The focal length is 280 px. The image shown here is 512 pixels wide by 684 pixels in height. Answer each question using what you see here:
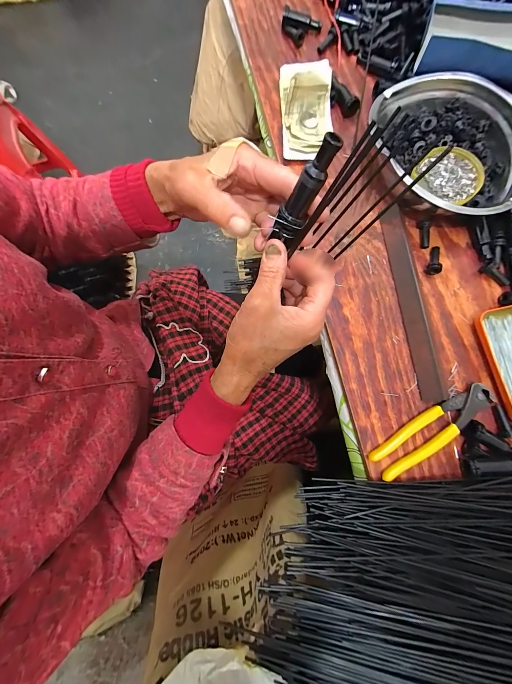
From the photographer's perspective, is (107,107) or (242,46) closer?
(242,46)

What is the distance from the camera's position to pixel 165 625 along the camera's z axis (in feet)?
1.797

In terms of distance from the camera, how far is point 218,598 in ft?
1.863

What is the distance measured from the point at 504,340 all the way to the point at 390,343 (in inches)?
5.87

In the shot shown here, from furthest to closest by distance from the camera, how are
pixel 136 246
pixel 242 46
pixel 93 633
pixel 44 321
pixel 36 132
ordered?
1. pixel 36 132
2. pixel 93 633
3. pixel 242 46
4. pixel 136 246
5. pixel 44 321

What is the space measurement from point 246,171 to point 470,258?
0.348m

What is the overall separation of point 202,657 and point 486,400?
1.418ft

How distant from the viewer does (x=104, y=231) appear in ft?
1.039

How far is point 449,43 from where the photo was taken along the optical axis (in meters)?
0.366

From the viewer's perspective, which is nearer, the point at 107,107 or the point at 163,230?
the point at 163,230

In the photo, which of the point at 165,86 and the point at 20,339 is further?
the point at 165,86

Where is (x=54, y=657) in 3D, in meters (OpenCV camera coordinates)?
(-0.141, 0.221, 0.197)

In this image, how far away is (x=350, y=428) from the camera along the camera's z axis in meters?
0.371

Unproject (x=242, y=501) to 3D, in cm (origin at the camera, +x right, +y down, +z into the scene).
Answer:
(-3.7, 44.1, 77.7)

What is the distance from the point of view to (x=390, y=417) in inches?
13.78

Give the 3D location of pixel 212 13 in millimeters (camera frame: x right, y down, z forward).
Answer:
(-121, -905, 774)

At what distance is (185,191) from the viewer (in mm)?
222

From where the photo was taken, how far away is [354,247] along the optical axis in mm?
394

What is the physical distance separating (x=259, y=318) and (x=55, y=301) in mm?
166

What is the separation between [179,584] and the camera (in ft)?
2.044

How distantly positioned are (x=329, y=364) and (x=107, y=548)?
31.0 centimetres

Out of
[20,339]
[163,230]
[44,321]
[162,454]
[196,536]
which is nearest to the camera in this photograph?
[20,339]

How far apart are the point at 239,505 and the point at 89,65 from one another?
2309mm
